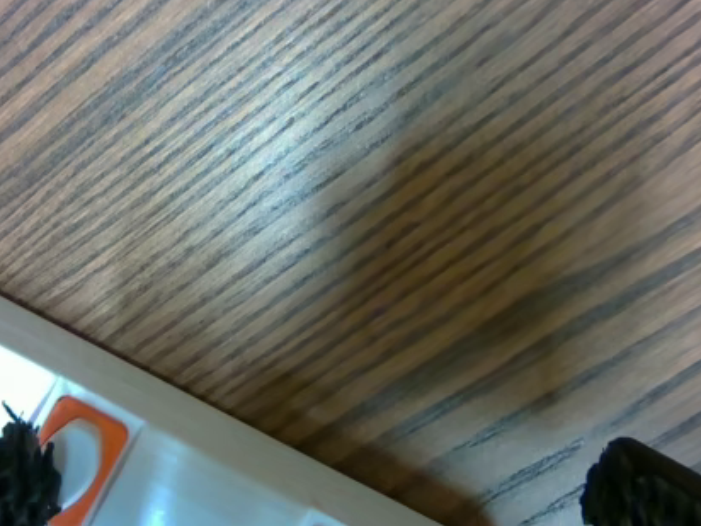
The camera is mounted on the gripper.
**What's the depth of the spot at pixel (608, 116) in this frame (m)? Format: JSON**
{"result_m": 0.105}

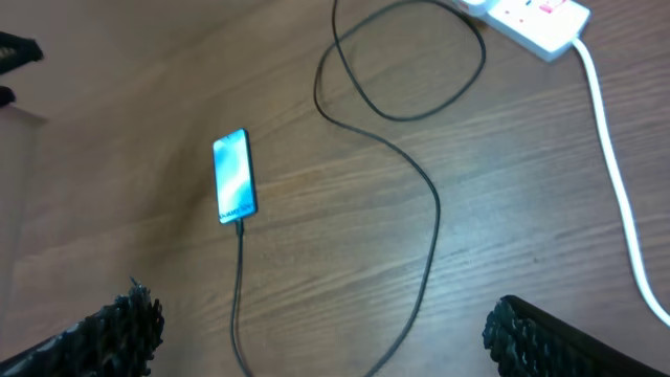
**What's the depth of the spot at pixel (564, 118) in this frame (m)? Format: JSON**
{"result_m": 0.389}

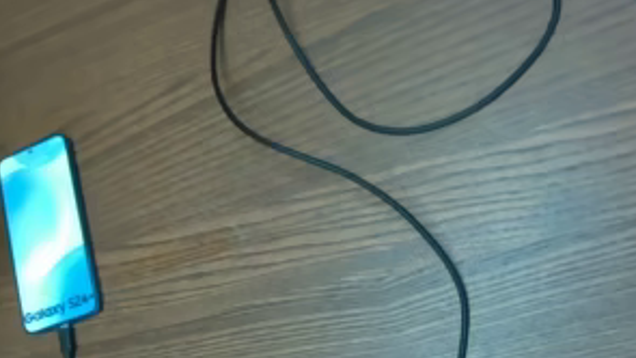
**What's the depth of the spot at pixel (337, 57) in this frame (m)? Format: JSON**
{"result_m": 0.531}

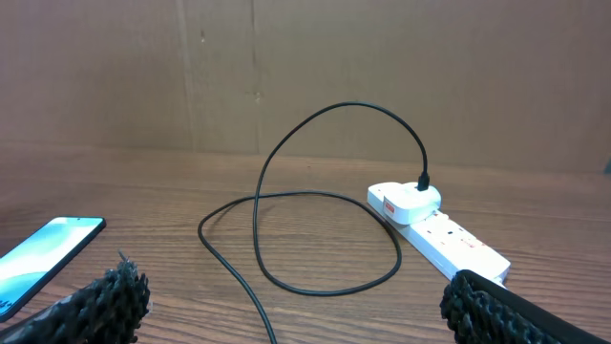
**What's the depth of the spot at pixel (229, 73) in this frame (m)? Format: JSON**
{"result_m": 0.592}

